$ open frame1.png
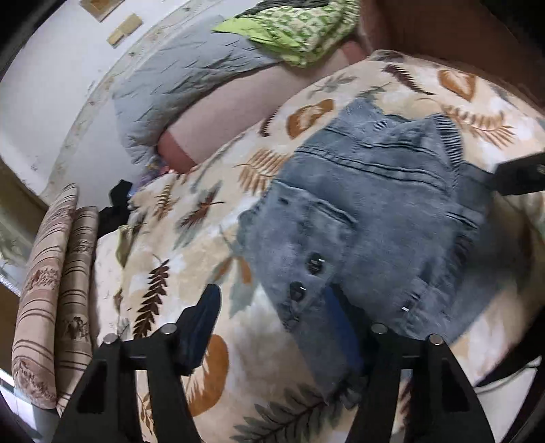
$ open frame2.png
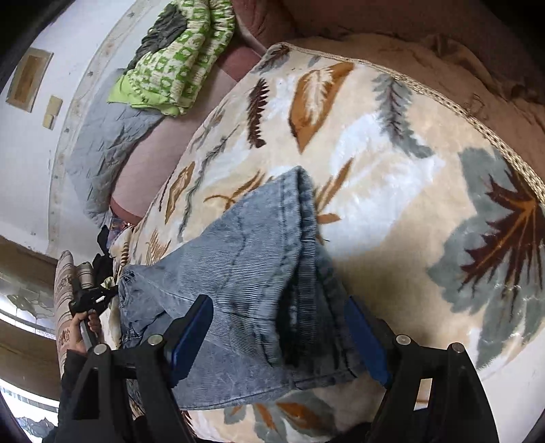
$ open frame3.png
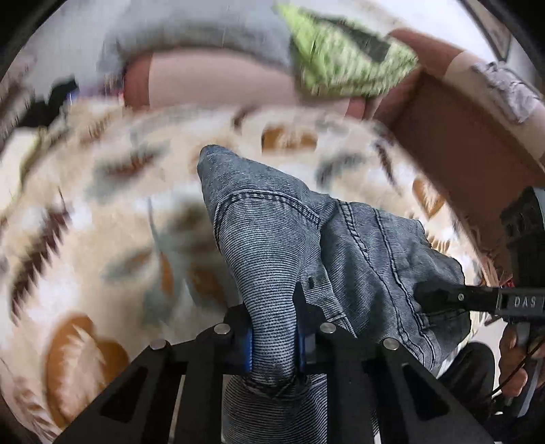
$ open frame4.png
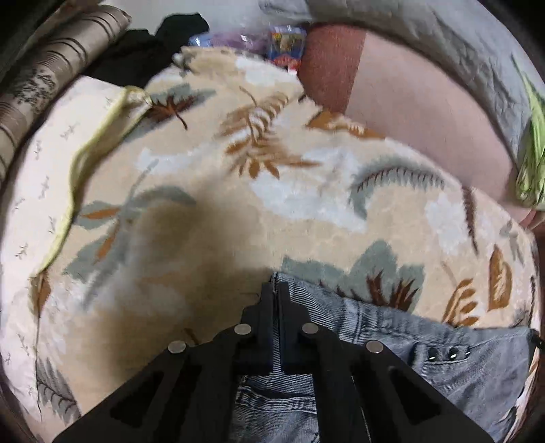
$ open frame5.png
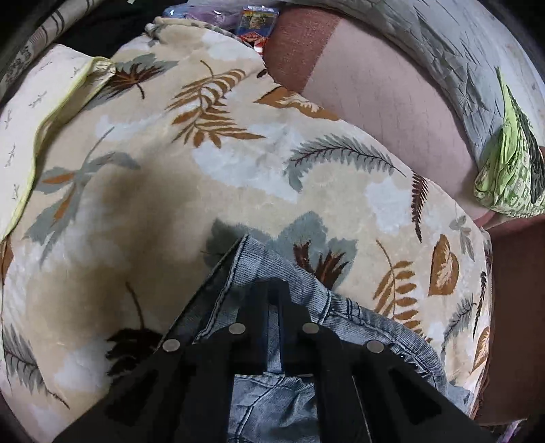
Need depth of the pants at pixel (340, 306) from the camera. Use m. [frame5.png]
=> 0.139 m
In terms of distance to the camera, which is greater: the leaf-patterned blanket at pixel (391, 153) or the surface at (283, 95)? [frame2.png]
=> the surface at (283, 95)
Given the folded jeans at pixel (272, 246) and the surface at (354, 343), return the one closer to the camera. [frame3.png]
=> the surface at (354, 343)
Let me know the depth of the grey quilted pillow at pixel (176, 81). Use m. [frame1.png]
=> 0.455 m
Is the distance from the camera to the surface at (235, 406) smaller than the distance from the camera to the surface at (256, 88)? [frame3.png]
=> yes
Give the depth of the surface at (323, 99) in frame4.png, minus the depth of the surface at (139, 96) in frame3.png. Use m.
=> -0.112 m
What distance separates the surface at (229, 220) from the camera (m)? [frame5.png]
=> 0.159 m
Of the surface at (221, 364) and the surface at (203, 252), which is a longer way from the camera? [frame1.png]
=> the surface at (203, 252)
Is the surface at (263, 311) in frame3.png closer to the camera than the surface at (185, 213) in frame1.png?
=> yes
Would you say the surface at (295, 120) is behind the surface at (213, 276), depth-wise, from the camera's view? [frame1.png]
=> yes
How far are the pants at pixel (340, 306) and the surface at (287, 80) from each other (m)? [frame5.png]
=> 0.339 m
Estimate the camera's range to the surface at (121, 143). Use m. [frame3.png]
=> 0.294 m
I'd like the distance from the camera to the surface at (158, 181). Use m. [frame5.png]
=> 0.142 m
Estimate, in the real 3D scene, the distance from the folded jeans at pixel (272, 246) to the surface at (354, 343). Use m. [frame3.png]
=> 0.058 m
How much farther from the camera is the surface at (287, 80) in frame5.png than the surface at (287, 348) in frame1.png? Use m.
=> 0.105 m
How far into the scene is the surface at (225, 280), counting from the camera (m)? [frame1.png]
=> 0.262 m
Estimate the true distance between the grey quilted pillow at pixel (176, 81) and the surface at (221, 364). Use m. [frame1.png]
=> 0.687 m
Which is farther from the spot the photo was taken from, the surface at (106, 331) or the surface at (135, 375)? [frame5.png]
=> the surface at (106, 331)
